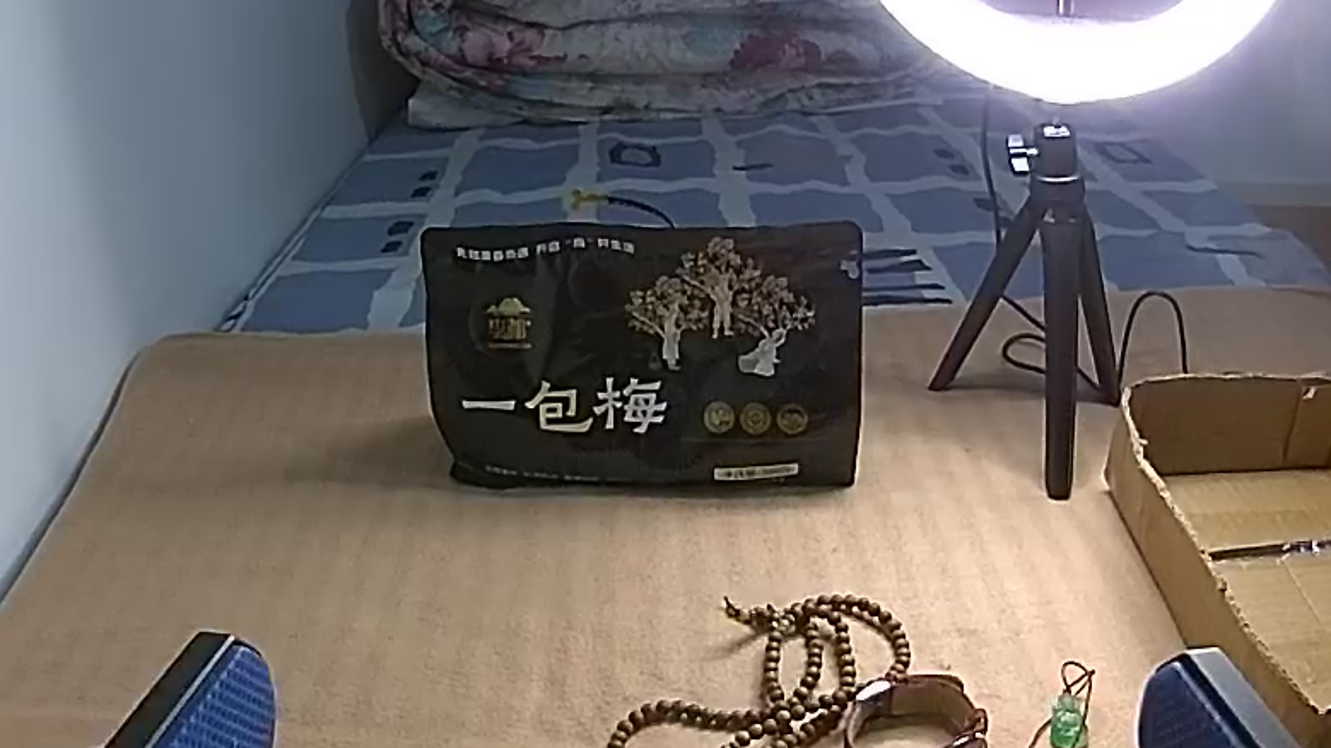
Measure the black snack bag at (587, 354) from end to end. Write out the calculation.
Actual size ≈ 23.4 cm
Endpoints: (428, 354), (861, 354)
Apparent size = 861 - 428 = 433 px
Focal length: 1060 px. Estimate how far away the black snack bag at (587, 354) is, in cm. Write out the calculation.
Depth = focal length · actual size / apparent size = 1060 · 23.4 / 433 = 57.3 cm
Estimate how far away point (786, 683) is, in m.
0.448
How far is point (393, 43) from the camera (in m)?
1.210
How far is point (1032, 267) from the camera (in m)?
0.866
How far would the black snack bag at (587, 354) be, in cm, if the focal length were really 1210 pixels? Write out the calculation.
Depth = focal length · actual size / apparent size = 1210 · 23.4 / 433 = 65.4 cm
